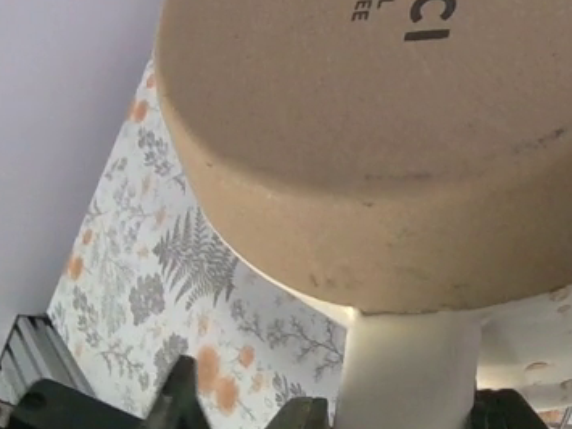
1. distance camera the point at (519, 100)
A: 0.072 meters
B: 0.044 meters
C: 0.027 meters
A
2. Along the viewing direction, how far away is the point at (564, 66)?
A: 0.072 meters
B: 0.114 meters
A
3. Depth estimate for the point at (73, 142), please.
A: 7.981 meters
B: 1.889 meters
C: 3.883 meters
D: 0.919 meters
D
4. Could you estimate how far the point at (210, 44) is from the camera?
A: 0.178 meters
B: 0.058 meters
C: 0.101 meters
D: 0.033 meters
C
5. How far away does the point at (178, 257) sit from the point where this was shot?
A: 1.296 meters
B: 0.384 meters
C: 0.705 meters
C
6. Say the depth of the point at (153, 368).
A: 0.693 meters
B: 0.358 meters
C: 1.340 meters
A
